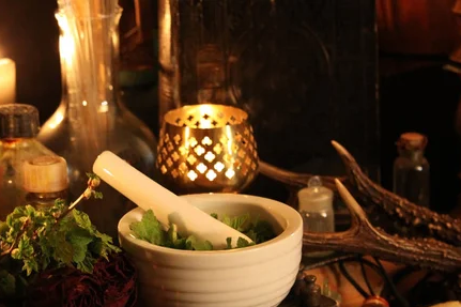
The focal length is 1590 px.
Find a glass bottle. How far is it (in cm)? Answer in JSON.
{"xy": [5, 165], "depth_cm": 133.0}
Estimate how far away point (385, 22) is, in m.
1.592
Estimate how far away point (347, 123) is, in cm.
150.7
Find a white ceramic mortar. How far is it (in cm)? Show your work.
Pixel: (217, 273)
Edge pixels: (140, 290), (301, 249)
Span in the image = √((301 - 140)² + (290 - 249)²) = 166 px
Physical span ≈ 11.9 cm
Distance = focal length × physical span / span in the image = 1590 × 11.9 / 166 = 114.0 cm
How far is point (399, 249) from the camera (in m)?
1.334
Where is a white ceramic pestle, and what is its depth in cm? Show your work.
Pixel: (163, 202)
Edge pixels: (94, 160), (234, 245)
Span in the image = √((234 - 94)² + (245 - 160)²) = 164 px
Physical span ≈ 12.3 cm
Distance = focal length × physical span / span in the image = 1590 × 12.3 / 164 = 119.2 cm
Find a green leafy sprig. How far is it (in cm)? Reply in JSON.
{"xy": [30, 247], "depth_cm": 113.3}
